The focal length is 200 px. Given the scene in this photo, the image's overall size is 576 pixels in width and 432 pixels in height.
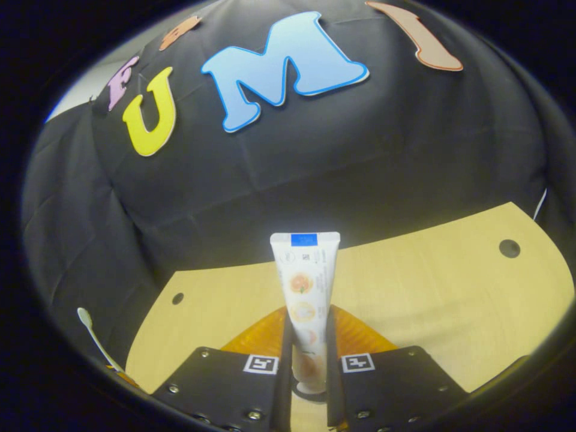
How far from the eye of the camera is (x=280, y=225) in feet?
1.53

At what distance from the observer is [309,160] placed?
38.0 centimetres

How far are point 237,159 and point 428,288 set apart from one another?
46.7cm

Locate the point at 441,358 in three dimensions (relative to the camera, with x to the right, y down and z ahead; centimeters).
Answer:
(17.1, 17.6, 10.8)

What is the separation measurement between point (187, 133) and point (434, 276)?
2.078ft

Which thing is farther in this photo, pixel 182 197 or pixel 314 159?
pixel 182 197

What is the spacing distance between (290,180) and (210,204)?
9.39 inches

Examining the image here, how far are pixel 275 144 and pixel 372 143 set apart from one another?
192 mm

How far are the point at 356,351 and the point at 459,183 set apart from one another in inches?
17.44

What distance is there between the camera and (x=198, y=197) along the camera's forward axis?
1.643 ft

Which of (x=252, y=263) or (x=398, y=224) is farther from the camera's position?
(x=252, y=263)

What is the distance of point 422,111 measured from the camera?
0.26 m

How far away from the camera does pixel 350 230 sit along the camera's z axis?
1.380 ft

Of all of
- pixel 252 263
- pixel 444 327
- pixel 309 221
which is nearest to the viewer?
pixel 444 327

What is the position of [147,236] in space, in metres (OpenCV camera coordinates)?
(-0.572, 0.076, 0.645)

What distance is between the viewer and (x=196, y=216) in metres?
0.53

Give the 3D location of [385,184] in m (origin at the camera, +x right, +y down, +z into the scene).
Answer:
(0.192, -0.076, 0.356)

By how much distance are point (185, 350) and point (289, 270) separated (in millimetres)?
344

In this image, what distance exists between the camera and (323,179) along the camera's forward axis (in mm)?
389

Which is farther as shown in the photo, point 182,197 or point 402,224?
point 182,197

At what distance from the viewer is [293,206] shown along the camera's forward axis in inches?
17.16

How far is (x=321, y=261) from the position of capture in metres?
0.10

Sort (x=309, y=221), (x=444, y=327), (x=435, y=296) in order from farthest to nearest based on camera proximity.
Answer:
(x=309, y=221)
(x=435, y=296)
(x=444, y=327)
